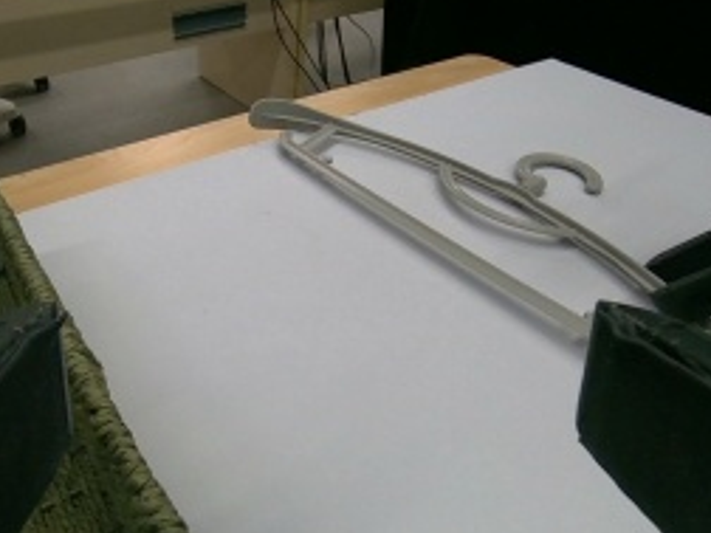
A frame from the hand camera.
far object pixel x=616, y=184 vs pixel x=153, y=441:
pixel x=616, y=184
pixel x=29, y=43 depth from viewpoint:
50.4 inches
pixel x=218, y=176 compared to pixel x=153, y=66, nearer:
pixel x=218, y=176
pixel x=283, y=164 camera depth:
19.4 inches
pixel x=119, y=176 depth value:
19.2 inches
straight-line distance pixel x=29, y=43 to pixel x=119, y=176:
40.8 inches
